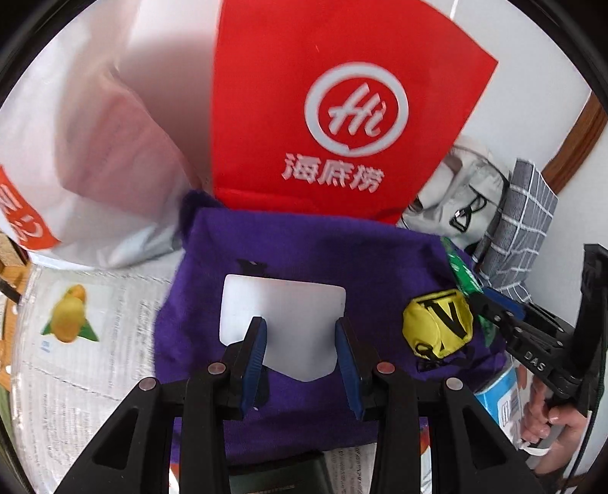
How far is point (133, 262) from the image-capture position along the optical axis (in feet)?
0.641

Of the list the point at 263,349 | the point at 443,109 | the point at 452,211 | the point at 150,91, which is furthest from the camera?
the point at 452,211

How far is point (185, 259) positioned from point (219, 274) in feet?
0.110

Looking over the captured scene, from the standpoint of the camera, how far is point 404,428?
0.043 meters

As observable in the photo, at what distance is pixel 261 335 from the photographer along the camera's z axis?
10.5 centimetres

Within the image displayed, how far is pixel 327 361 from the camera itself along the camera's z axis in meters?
0.126

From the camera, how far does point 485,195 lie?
0.243 m

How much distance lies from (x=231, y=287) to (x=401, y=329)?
7.29 inches

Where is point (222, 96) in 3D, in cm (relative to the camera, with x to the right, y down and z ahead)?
(-5.9, -11.2, 14.1)

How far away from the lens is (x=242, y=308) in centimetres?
12.9

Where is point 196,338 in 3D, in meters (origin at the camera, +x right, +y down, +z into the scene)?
(-0.079, 0.066, 0.150)

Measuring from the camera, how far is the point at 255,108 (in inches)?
6.00

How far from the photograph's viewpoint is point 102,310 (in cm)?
15.7

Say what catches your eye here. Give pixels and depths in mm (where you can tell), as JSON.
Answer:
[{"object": "red paper bag", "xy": [323, 113], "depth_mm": 161}, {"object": "purple fleece cloth", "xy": [304, 243], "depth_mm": 244}, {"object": "white foam block", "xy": [283, 301], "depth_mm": 128}, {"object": "white plastic bag", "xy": [94, 151]}, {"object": "yellow pouch", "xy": [438, 324], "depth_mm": 219}, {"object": "green packet", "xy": [462, 274], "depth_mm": 186}]

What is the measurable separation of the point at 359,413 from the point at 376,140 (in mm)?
196

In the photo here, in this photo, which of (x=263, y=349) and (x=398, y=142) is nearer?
(x=263, y=349)

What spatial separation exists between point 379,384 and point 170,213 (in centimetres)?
21.6

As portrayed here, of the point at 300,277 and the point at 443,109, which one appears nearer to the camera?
the point at 443,109
